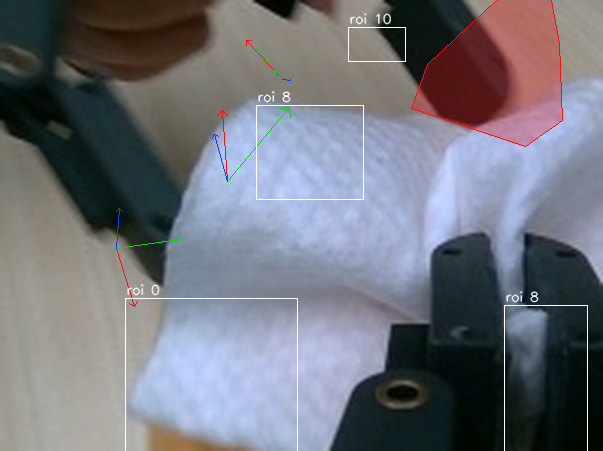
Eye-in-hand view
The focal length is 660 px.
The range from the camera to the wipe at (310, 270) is 9.8 cm.
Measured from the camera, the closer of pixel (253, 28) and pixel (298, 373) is pixel (298, 373).
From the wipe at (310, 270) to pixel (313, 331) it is 1.0 cm.
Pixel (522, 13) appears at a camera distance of 33.0 cm.
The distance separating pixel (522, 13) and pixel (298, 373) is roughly 28.9 cm.
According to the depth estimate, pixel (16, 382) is 22.9 cm from the camera.
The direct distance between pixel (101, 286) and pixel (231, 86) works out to 11.6 cm.
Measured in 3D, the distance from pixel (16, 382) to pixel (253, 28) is 20.1 cm.
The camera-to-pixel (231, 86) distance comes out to 31.8 cm.
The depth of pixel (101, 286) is 25.0 cm.
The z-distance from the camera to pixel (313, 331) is 10.1 cm.
